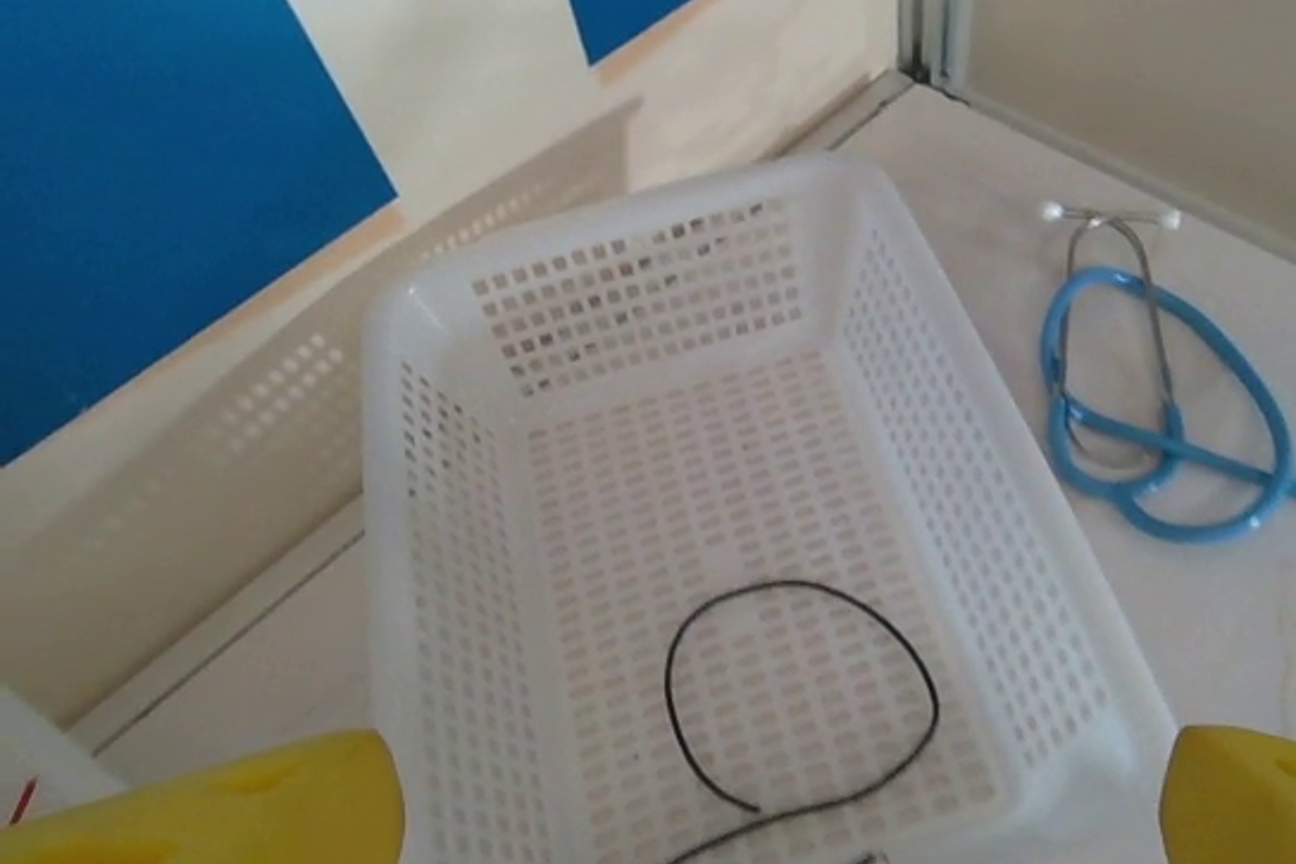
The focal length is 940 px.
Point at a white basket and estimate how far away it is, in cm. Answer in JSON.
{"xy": [670, 396], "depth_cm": 52.3}
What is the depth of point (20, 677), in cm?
44.8
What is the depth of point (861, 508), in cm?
47.3
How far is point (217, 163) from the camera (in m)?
0.386
